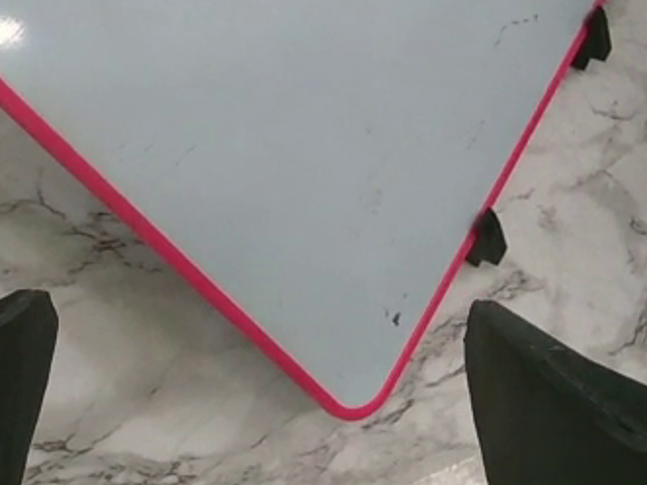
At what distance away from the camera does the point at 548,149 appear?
17.71 inches

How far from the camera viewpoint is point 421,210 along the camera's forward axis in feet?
1.176

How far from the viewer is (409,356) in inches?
14.21

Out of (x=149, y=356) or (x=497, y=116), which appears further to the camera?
(x=497, y=116)

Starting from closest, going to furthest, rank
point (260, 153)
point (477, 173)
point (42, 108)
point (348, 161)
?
point (42, 108)
point (260, 153)
point (348, 161)
point (477, 173)

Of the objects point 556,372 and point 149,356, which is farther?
point 149,356

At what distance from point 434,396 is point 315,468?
72 mm

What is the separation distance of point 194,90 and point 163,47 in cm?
1.9

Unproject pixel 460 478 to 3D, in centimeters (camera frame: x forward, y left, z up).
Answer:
(38.4, -6.7, -11.6)

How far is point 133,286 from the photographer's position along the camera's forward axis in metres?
0.353

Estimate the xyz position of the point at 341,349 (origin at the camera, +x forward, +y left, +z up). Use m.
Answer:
(0.331, -0.007, -0.045)

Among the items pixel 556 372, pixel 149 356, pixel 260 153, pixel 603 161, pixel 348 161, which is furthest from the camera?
pixel 603 161

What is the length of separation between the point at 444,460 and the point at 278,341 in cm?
12.8

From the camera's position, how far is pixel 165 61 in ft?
0.855

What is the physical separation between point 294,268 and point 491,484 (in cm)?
18.5

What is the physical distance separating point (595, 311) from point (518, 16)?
166 mm

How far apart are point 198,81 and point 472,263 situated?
198 mm

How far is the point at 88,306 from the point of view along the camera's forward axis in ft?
1.132

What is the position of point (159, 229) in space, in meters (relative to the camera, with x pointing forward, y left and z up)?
(0.264, 0.057, 0.005)

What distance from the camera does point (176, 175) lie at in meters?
0.268

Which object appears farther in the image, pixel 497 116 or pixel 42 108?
pixel 497 116

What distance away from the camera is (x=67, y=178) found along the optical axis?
0.355 metres

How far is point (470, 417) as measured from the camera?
1.290ft
